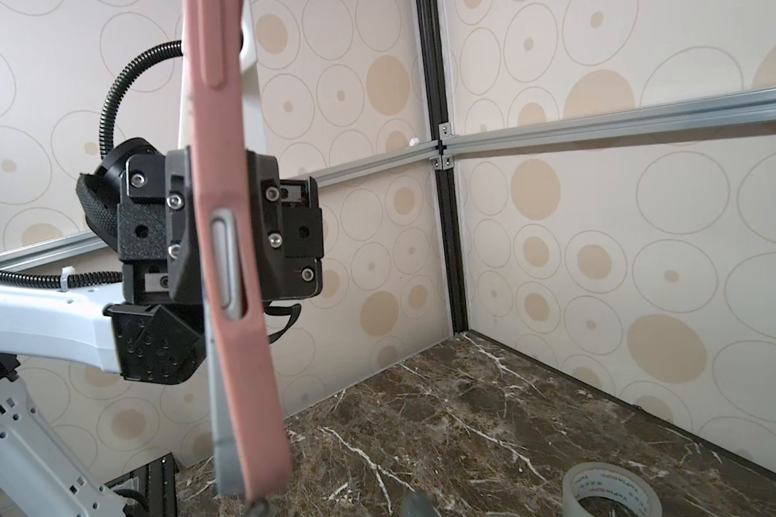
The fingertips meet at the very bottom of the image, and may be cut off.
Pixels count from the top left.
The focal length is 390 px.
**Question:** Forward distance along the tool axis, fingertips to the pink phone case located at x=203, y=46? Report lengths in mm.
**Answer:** 26

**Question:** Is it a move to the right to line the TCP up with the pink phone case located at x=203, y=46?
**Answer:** No

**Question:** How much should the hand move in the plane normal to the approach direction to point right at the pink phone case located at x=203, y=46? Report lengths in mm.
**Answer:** left by 25 and up by 94

